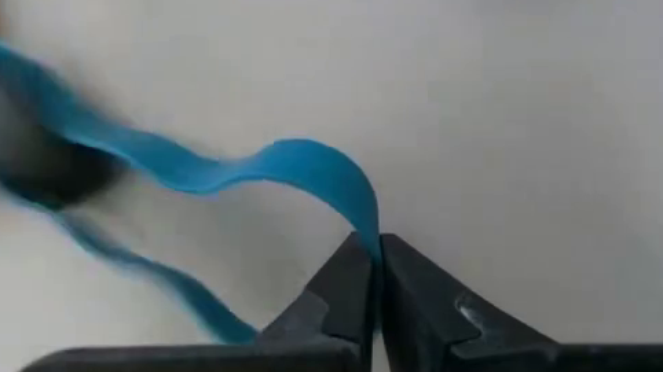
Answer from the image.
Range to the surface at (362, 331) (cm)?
Looks like 6.2 centimetres.
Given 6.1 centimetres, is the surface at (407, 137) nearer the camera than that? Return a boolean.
False
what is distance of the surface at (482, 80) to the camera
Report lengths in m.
It's about 0.133 metres away.
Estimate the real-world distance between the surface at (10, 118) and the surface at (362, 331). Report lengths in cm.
About 13.0 centimetres, straight-line.
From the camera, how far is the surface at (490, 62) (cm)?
It's about 13.4 centimetres away.
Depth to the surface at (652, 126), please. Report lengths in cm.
Looks like 12.3 centimetres.
